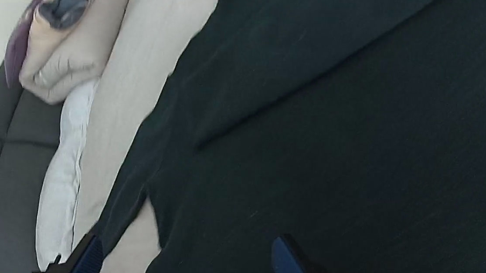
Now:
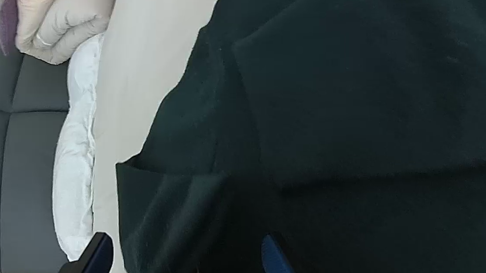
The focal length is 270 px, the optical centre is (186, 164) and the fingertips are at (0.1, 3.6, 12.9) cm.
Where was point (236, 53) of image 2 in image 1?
[184, 87]
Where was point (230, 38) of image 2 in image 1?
[182, 79]
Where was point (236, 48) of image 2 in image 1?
[184, 83]
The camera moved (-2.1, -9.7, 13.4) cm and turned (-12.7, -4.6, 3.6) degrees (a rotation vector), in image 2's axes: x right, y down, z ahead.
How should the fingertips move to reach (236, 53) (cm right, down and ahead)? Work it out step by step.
Match in image 1: (184, 87)
Lens distortion: too large to triangulate
Depth ≈ 17.6 cm
Right of the camera ≈ 3.5 cm
Down from the camera ≈ -7.8 cm
Offset = (right, down, depth) - fingertips = (3.5, -7.8, 17.6) - (0.1, 3.6, 12.9) = (3.4, -11.4, 4.7) cm
If I closed now, would that point be between the fingertips? no
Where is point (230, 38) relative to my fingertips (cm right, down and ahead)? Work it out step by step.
Match in image 1: (182, 79)
Lens distortion: too large to triangulate
Depth ≈ 19.3 cm
Right of the camera ≈ 3.5 cm
Down from the camera ≈ -9.8 cm
Offset = (right, down, depth) - fingertips = (3.5, -9.8, 19.3) - (0.1, 3.6, 12.9) = (3.4, -13.4, 6.4) cm
If I closed now, would that point be between the fingertips? no
